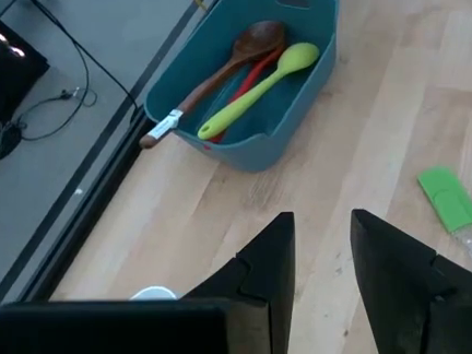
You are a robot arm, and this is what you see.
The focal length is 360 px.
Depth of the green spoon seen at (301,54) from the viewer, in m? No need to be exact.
0.40 m
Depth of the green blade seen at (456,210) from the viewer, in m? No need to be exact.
0.30 m
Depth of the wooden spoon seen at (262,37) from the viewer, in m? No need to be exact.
0.42 m
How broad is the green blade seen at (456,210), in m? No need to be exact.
0.03 m
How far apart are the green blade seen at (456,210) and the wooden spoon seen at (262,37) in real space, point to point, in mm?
285 mm
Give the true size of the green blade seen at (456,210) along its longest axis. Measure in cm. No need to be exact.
6 cm
